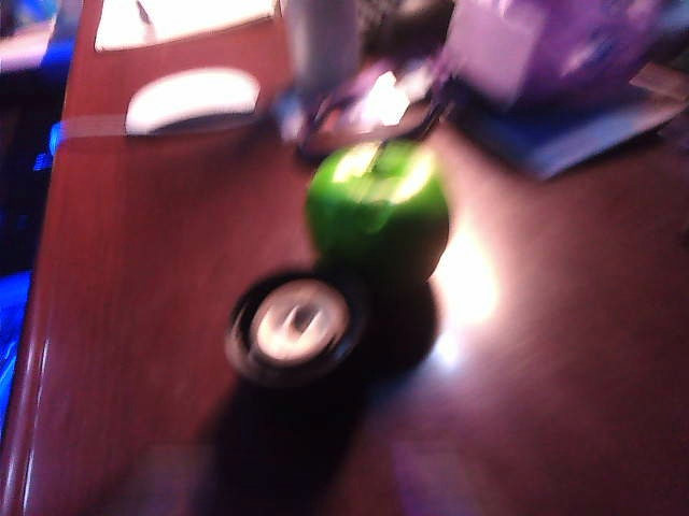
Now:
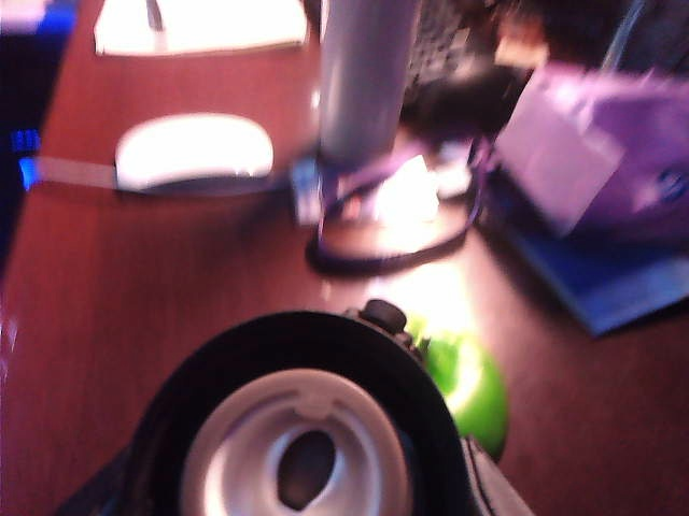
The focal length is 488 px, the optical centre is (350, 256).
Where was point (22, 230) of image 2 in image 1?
[55, 174]
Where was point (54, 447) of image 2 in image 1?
[104, 303]
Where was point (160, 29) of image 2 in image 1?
[148, 22]
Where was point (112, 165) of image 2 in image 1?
[122, 120]
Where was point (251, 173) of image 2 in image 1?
[239, 110]
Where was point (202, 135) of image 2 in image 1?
[194, 90]
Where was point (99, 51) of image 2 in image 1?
[99, 49]
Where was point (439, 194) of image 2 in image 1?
[403, 104]
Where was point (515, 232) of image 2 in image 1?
[469, 121]
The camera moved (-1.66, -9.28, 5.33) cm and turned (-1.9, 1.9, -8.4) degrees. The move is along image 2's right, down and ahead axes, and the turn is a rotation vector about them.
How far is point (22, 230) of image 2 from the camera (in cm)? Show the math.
Match in image 1: (55, 174)
Lens distortion: small
With the camera's turn undone = (55, 174) rotated by (1.9, -1.9, 8.4) degrees = (47, 111)
Shift in y = 111 - 230 = -119 px
Pixels from centre = 111 - 256 = -145 px
Depth = (focal length * move down - pixels from centre * move ahead) / shift = (488 * (-9.28) - (-145) * 5.33) / (-119) = (-4528.64 - (-772.85)) / (-119) = -3755.79 / (-119) = 31.6 cm
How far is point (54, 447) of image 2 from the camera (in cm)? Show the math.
Match in image 1: (104, 303)
Lens distortion: small
With the camera's turn undone = (104, 303) rotated by (1.9, -1.9, 8.4) degrees = (81, 249)
Shift in y = 249 - 447 = -198 px
Pixels from centre = 249 - 256 = -7 px
Depth = (focal length * move down - pixels from centre * move ahead) / shift = (488 * (-9.28) - (-7) * 5.33) / (-198) = (-4528.64 - (-37.31)) / (-198) = -4491.33 / (-198) = 22.7 cm
